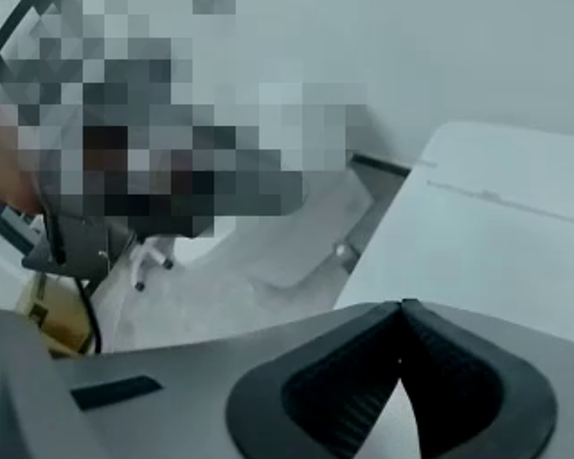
**Let me know the depth of pixel column 348, row 276.
A) 1.063 metres
B) 0.580 metres
C) 1.947 metres**
A

**Relative to pixel column 411, row 317, how far back does pixel column 477, row 108 sit?
A) 0.234 metres
B) 0.444 metres**
B

**Which of these two is further from the camera: pixel column 283, row 191, the lid located at column 495, row 222?
A) pixel column 283, row 191
B) the lid located at column 495, row 222**
B

**By how much does the camera's distance to pixel column 387, row 15 exceed its distance to pixel column 432, row 195?
A) 0.079 metres
B) 0.125 metres**
A

**Range to pixel column 421, row 90?
A) 0.981 metres
B) 0.654 metres**
B

**Calculate the distance from the lid located at column 495, row 222 to pixel column 283, row 191.
A) 0.192 metres
B) 0.099 metres
C) 0.372 metres**
C

